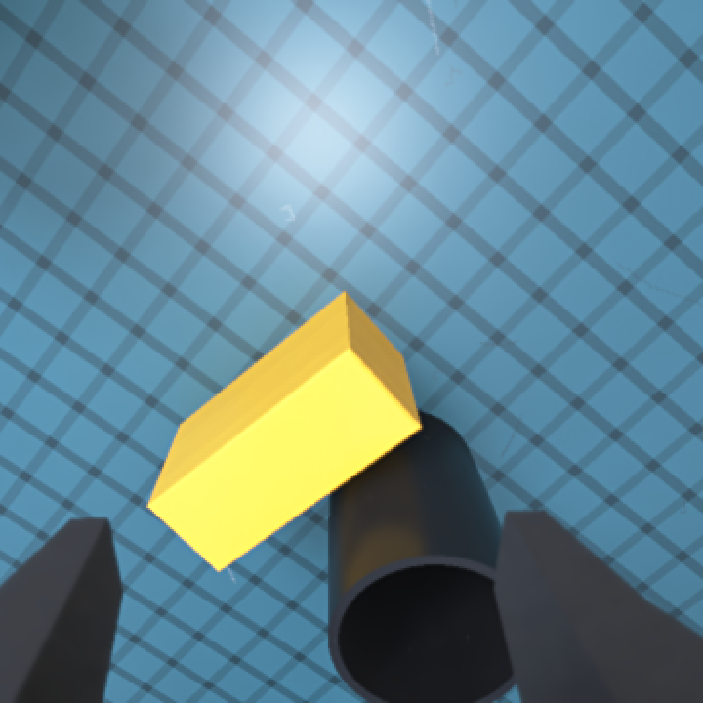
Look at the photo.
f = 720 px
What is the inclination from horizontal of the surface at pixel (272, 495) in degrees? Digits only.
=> 0
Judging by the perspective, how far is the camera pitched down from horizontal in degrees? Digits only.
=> 68
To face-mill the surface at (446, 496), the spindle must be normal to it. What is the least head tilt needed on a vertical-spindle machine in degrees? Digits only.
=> 90
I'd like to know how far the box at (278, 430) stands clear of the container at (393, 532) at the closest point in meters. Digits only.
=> 0.009
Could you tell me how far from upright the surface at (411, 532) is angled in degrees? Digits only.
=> 0
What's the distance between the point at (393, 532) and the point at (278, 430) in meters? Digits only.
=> 0.039
